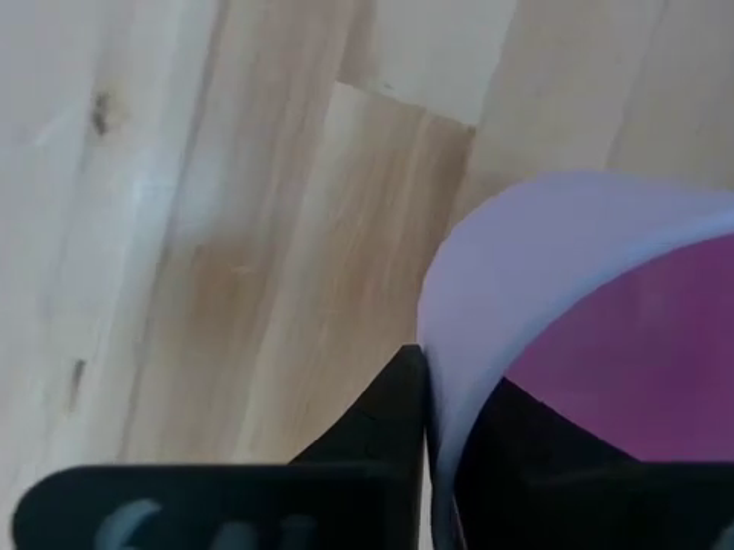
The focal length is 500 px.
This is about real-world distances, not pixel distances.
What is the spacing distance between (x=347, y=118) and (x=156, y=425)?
11.0 cm

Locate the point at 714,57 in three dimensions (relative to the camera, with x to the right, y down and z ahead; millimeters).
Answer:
(108, -68, 150)

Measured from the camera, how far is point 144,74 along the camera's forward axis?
13.7cm

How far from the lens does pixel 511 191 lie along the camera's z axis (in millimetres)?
134

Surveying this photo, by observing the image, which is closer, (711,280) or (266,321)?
(711,280)

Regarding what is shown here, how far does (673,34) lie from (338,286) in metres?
0.13

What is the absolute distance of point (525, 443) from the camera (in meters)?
0.06

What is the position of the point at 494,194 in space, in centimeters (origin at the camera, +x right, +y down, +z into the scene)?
(3.9, -2.5, 15.1)

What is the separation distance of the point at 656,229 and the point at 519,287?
0.02 metres

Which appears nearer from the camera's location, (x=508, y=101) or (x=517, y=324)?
(x=517, y=324)

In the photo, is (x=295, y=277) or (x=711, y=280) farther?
(x=295, y=277)

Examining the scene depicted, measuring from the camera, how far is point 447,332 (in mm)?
93

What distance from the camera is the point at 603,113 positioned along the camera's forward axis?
5.89 inches

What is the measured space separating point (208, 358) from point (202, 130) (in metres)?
0.07

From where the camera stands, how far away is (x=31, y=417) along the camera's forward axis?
150 mm

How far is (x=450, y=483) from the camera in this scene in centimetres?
7.1

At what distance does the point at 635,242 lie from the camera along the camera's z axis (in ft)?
0.21
